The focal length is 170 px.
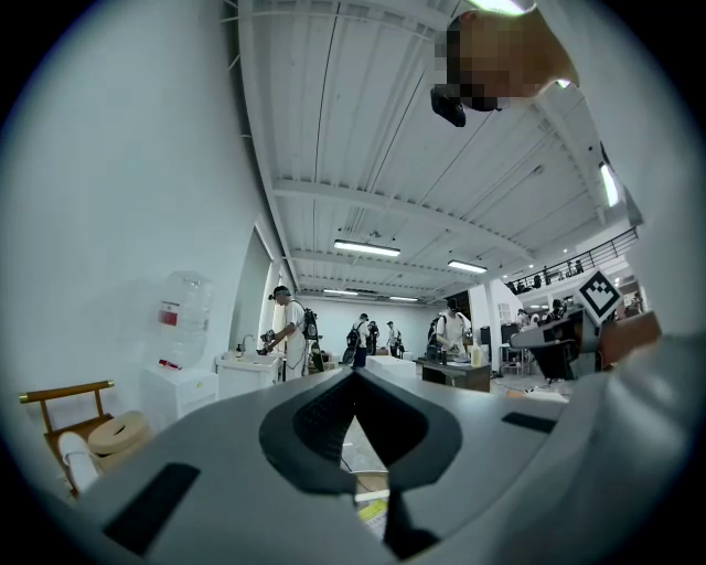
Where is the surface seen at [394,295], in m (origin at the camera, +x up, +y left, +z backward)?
(-0.308, -1.287, -4.925)

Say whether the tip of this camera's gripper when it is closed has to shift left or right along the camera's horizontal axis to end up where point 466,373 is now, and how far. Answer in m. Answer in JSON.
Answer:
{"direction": "right", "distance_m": 1.240}

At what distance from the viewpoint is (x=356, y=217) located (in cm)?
270.0

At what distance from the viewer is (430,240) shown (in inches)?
124.25

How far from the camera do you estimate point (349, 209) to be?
2.508 metres

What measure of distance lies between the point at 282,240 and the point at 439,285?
15.343ft

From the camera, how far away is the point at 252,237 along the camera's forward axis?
7.702 feet

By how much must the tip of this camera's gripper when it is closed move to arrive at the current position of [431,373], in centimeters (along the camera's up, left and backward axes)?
(-123.1, -115.2, -200.0)

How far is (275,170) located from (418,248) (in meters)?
3.089

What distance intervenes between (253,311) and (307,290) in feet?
7.919

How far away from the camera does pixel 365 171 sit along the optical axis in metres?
1.835

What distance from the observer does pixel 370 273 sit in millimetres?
4661

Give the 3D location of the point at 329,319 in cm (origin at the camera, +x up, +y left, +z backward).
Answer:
(-103.0, 67.0, -487.7)

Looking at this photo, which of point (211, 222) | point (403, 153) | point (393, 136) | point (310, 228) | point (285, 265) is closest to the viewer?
point (211, 222)

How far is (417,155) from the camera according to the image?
5.029 ft

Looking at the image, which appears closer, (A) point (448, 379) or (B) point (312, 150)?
(B) point (312, 150)

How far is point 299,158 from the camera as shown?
1657mm

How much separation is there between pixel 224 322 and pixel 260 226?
1665mm

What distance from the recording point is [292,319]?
1913 mm

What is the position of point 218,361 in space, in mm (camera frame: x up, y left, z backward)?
(-691, 1198, -1190)

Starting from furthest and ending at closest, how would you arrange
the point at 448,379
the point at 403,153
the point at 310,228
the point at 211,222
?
the point at 310,228, the point at 448,379, the point at 403,153, the point at 211,222

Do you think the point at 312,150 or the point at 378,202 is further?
the point at 378,202

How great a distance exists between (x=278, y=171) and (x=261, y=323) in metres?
2.783

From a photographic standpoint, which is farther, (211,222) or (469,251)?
(469,251)

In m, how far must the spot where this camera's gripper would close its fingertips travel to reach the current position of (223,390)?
1.797

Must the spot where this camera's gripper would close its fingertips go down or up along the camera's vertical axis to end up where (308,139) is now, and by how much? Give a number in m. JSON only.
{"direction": "up", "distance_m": 1.629}

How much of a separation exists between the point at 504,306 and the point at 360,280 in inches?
181.73
